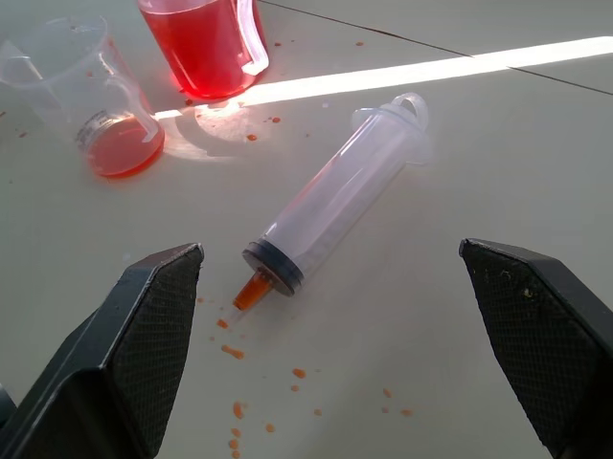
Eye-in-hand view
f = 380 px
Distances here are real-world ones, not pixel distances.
distance the point at [187, 282] to the point at [496, 267]: 7.2 cm
the point at [236, 128] vs the point at [496, 267] nearer camera: the point at [496, 267]
which nearer the point at [304, 308] vs the point at [187, 282]: the point at [187, 282]
the point at [574, 432] depth (from camera): 6.2 cm
3D dist the point at [574, 432] to the point at [304, 308]: 15.0 cm
the point at [547, 426] distance to camera: 6.9 cm
